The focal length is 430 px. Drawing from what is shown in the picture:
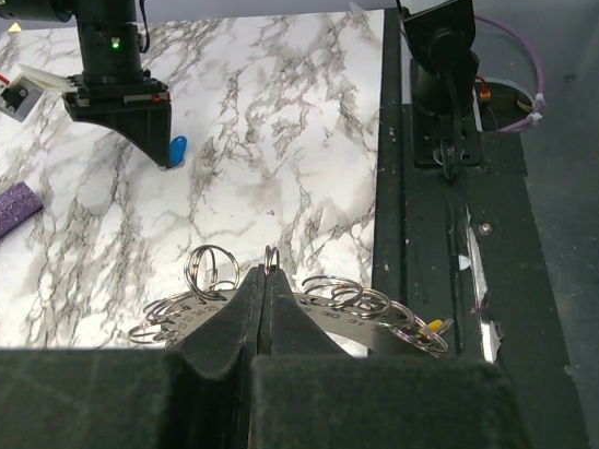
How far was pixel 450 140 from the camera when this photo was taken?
1.564ft

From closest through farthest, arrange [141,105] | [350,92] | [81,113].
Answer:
[81,113], [141,105], [350,92]

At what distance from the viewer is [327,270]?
40.8 centimetres

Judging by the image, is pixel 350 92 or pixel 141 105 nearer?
pixel 141 105

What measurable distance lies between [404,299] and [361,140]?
0.682 ft

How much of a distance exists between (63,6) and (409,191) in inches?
15.03

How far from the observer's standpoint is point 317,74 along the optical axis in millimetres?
593

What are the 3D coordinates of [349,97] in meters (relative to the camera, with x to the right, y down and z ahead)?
(0.064, -0.164, 0.556)

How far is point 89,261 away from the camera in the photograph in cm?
44.5

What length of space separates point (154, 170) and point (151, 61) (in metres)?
0.25

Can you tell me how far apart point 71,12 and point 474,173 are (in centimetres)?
43.2

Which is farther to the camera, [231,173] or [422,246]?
[231,173]

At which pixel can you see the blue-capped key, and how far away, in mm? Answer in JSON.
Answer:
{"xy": [178, 151], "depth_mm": 519}

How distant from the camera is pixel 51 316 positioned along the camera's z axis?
1.348 feet

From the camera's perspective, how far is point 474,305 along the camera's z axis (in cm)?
37.1

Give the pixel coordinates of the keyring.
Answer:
(270, 256)

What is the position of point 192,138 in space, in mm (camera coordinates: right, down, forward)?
(-137, -110, 544)

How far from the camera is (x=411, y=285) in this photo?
0.39 metres

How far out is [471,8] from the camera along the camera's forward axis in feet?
1.29
